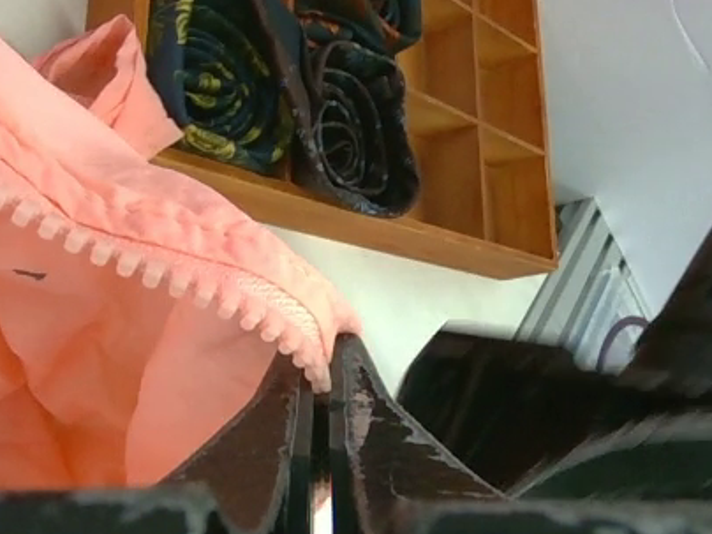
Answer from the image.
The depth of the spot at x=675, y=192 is 681 millimeters.
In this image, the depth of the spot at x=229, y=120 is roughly 357 millimeters.
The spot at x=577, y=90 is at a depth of 668 millimeters.
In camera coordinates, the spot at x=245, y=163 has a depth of 352 millimeters.
